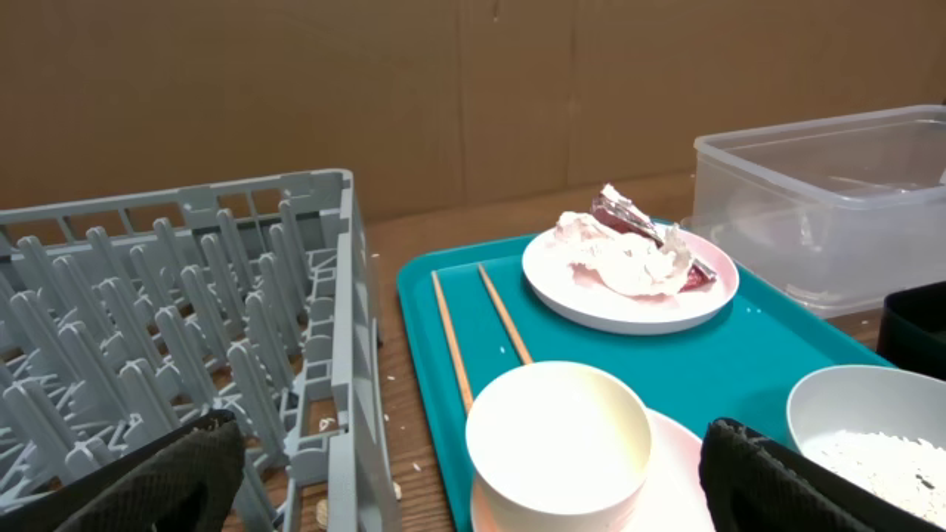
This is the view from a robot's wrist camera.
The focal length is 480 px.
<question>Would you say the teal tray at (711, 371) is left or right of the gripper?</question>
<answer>right</answer>
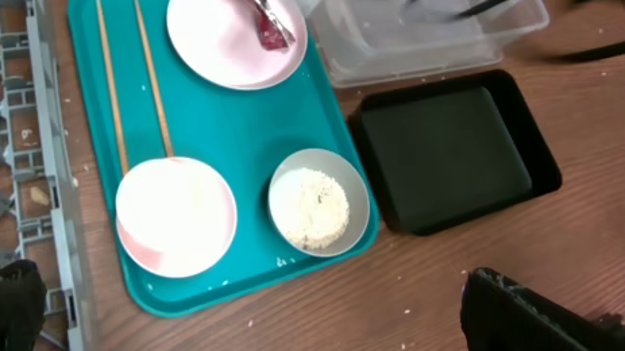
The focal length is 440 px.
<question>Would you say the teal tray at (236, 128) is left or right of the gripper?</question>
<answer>left</answer>
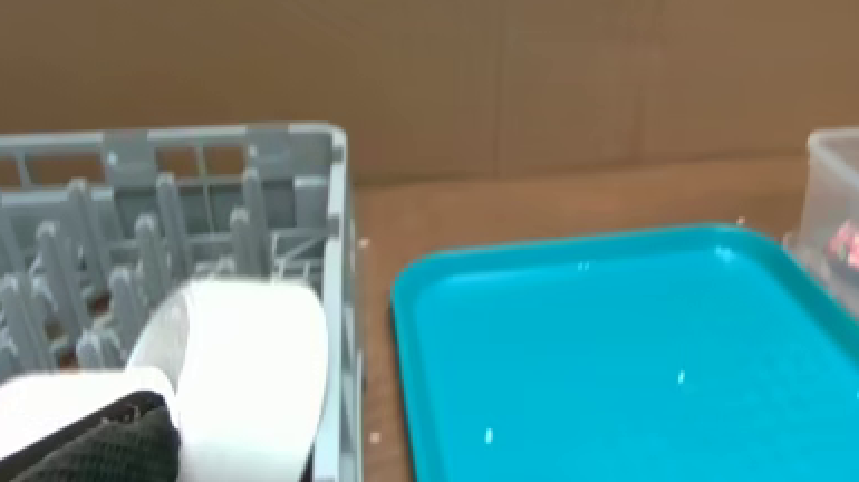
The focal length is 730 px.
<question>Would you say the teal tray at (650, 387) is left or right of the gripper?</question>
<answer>right</answer>
